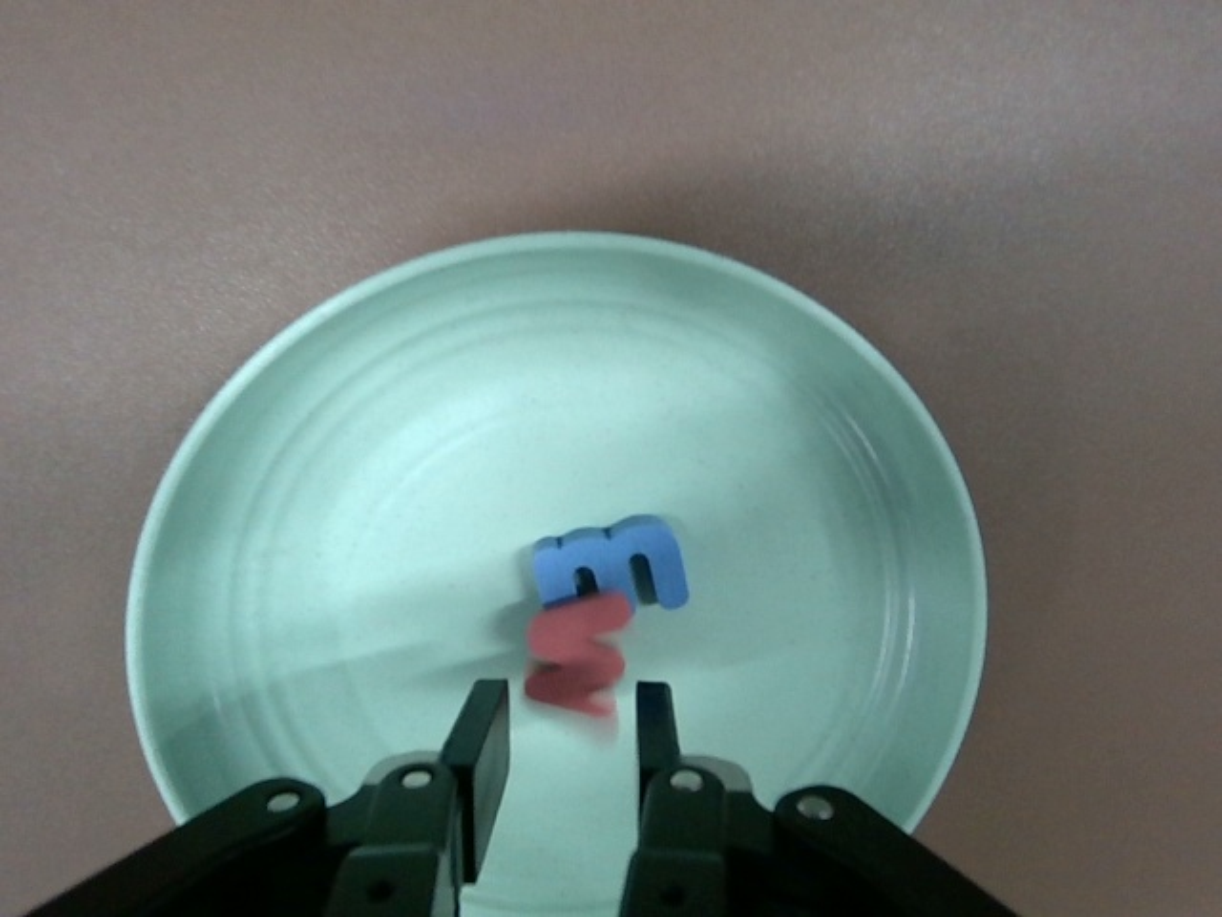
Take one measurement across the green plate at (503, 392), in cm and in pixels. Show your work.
Physical size ≈ 19.2 cm
Edge pixels: (133, 580), (982, 568)
Size in the image = √((982 − 133)² + (580 − 568)²) = 849 px
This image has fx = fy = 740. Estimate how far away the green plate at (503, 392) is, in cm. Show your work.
Depth = focal length × physical size ÷ size in the image = 740 × 19.2 ÷ 849 = 16.7 cm
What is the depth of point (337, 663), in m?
0.190
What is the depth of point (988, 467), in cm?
20.3
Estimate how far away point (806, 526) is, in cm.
19.3
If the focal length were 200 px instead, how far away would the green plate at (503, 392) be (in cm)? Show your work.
Depth = focal length × physical size ÷ size in the image = 200 × 19.2 ÷ 849 = 4.5 cm
